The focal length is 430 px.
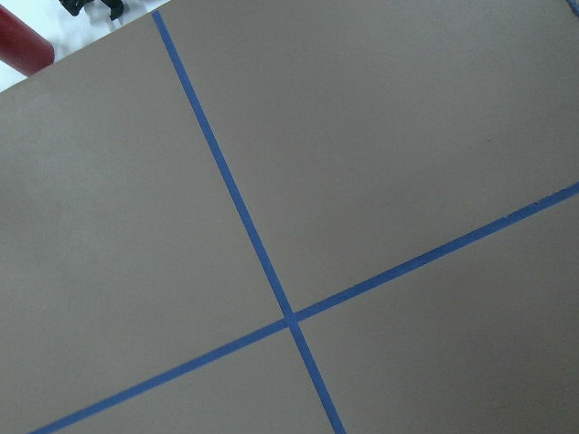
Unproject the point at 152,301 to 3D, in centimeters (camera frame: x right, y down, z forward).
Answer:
(-14.7, 9.0, 45.6)

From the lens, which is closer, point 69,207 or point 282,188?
point 282,188

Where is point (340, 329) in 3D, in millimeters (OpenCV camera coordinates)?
(51, 113, 425)

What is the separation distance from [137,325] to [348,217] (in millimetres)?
253

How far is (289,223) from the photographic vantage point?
0.447 meters

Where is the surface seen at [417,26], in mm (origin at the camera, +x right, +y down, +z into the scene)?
(138, -205, 458)

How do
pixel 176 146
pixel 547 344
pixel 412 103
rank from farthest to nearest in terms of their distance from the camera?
pixel 176 146
pixel 412 103
pixel 547 344

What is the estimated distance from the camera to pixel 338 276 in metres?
0.432

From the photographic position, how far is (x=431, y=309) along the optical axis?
41.5 centimetres

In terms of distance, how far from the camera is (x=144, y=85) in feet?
1.618

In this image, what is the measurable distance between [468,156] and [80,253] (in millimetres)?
429

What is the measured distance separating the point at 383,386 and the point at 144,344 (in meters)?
0.250

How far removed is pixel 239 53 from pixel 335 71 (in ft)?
0.366

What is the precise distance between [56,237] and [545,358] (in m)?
0.523

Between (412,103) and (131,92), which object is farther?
(131,92)

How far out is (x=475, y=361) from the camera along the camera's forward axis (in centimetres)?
40.3

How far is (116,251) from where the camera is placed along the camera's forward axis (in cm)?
46.9

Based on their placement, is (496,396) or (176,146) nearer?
(496,396)

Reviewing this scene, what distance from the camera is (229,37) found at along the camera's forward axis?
48.6cm

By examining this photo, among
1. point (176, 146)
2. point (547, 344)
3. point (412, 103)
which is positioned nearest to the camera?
point (547, 344)

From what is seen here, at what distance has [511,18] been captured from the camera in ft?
1.460

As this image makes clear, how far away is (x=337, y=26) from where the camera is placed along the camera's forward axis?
47.0 cm

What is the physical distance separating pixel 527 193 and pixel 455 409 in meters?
0.221
